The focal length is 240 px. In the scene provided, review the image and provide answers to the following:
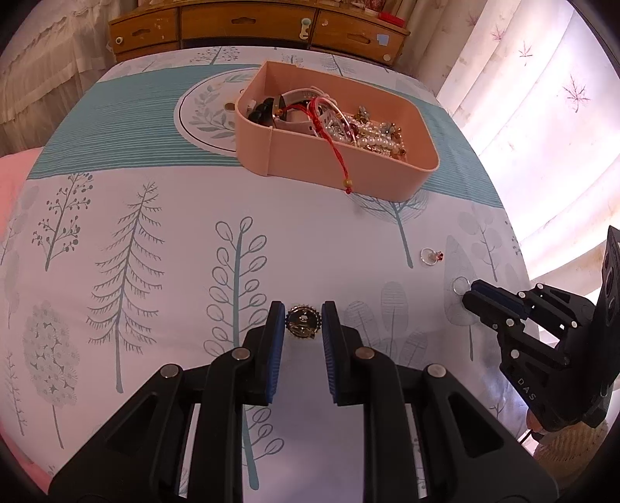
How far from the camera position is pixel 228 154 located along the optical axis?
0.703 ft

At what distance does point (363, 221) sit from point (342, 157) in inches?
2.38

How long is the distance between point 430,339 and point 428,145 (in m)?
0.190

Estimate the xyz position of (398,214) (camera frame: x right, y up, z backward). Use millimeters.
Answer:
(92, 29, -220)

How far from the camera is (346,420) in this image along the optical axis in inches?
5.19

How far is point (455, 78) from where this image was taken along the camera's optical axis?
50.7 centimetres

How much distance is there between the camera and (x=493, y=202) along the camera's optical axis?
27.8cm

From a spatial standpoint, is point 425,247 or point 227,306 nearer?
point 227,306

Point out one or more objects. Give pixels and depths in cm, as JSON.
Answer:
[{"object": "gold brooch", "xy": [303, 321], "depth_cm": 12.1}]

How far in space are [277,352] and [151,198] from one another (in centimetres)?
17.7

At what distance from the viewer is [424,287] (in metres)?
0.190

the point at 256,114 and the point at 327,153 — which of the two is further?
the point at 256,114

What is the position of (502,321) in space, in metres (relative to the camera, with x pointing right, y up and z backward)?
(0.167, -0.065, -0.140)

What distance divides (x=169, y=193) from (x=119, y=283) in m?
0.090

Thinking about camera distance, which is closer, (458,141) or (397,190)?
(397,190)

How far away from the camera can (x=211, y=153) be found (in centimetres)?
21.1

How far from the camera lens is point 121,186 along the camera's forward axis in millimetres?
177

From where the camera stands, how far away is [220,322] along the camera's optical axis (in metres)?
0.149
